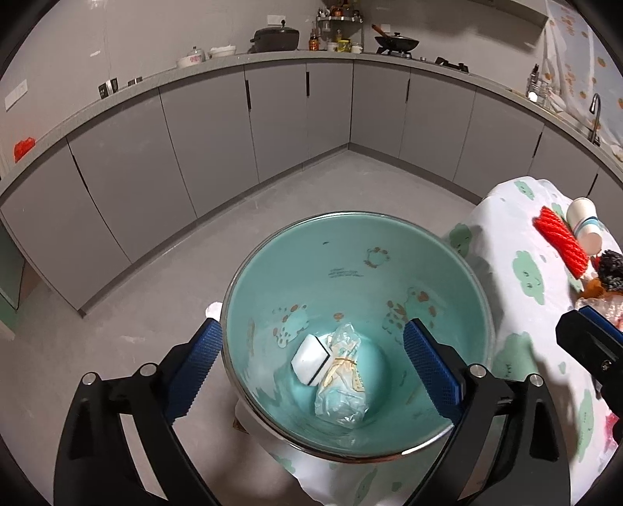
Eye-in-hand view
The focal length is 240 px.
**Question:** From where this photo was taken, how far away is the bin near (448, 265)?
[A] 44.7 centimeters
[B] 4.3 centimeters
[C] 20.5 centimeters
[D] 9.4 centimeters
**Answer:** [C]

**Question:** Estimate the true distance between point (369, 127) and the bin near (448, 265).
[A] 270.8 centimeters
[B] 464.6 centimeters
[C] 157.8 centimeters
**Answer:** [C]

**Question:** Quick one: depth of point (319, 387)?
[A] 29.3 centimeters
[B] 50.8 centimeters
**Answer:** [A]

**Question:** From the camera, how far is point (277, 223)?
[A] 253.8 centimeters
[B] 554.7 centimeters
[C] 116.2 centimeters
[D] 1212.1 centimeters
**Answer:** [C]

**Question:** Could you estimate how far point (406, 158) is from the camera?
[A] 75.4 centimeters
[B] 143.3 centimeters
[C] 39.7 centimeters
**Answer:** [B]

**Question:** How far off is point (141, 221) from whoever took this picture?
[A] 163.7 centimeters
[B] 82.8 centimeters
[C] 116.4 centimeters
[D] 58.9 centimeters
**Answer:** [B]

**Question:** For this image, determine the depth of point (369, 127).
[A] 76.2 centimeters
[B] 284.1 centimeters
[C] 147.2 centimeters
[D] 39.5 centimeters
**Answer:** [C]

